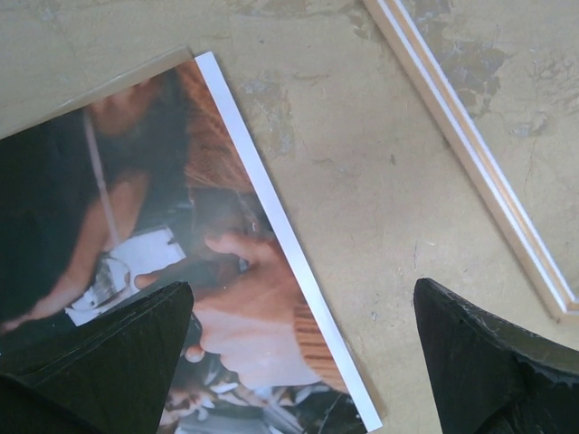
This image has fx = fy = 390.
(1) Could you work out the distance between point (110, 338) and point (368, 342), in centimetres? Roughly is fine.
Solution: Point (110, 338) and point (368, 342) sit about 33 cm from each other.
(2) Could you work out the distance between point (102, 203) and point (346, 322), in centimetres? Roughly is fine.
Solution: Point (102, 203) and point (346, 322) sit about 25 cm from each other.
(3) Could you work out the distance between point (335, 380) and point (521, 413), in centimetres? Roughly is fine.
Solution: Point (335, 380) and point (521, 413) sit about 34 cm from each other.
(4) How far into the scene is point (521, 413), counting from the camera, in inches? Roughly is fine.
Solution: Seen from the camera, point (521, 413) lies at a depth of 3 in.
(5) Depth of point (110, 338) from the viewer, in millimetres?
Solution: Seen from the camera, point (110, 338) lies at a depth of 92 mm.
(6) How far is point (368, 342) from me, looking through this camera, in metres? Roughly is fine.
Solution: In camera coordinates, point (368, 342) has a depth of 0.39 m.
